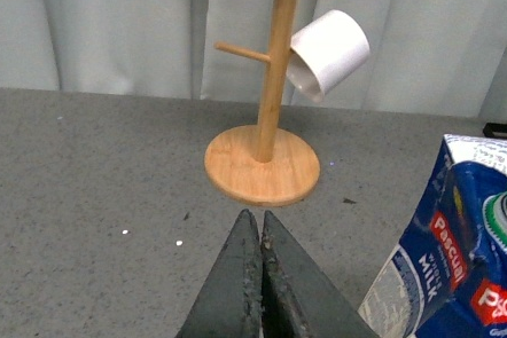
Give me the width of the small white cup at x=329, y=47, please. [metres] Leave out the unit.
0.063
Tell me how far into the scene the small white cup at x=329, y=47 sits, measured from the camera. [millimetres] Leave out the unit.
433
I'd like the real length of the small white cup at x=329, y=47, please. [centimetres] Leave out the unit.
9.2
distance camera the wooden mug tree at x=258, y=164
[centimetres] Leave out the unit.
51.2
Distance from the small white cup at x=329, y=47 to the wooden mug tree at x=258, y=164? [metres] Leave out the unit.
0.151
